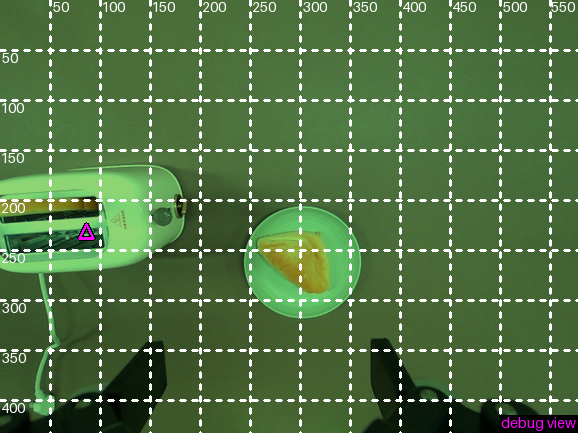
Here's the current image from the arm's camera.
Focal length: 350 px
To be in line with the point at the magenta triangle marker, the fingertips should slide 27 centimeters left.
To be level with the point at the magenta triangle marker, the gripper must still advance 31 centimeters.
